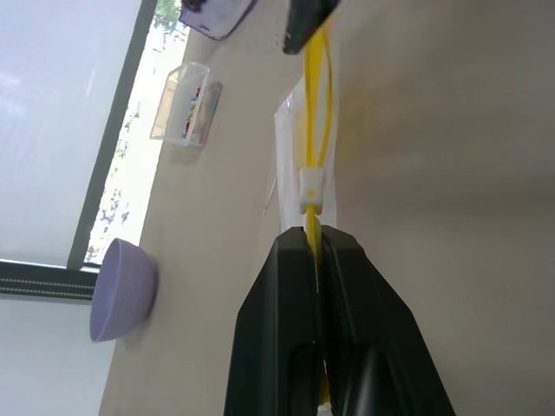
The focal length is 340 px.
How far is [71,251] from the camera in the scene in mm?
681

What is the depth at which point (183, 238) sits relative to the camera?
39.2 centimetres

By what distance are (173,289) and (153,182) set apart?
0.229 meters

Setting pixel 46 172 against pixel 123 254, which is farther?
pixel 46 172

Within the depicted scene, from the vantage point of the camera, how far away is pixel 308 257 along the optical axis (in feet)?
0.247

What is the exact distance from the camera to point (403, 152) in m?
0.176

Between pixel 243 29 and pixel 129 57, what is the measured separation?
1.365 feet

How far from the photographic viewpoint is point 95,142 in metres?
0.682

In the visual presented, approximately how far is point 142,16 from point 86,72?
0.556 ft

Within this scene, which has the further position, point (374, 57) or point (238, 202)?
point (238, 202)

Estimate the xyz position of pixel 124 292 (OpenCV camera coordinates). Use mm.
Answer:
(-169, 90, 378)

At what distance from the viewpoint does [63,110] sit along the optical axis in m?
0.645

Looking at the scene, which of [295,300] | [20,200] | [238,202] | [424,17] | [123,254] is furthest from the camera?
[20,200]

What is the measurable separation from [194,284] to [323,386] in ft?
0.939

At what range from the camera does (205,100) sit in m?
0.397

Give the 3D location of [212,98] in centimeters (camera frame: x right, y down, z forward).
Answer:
(-7.5, -13.2, 39.8)

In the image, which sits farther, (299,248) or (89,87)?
(89,87)

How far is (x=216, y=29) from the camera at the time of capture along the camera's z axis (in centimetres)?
41.8

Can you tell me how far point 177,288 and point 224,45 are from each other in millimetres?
302

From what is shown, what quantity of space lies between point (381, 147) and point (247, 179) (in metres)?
0.139

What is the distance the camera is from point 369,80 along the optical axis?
20.5cm

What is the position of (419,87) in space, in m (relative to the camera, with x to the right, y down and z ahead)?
(0.074, -0.064, 0.177)

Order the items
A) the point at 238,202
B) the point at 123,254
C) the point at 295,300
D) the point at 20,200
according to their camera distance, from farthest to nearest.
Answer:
the point at 20,200, the point at 123,254, the point at 238,202, the point at 295,300
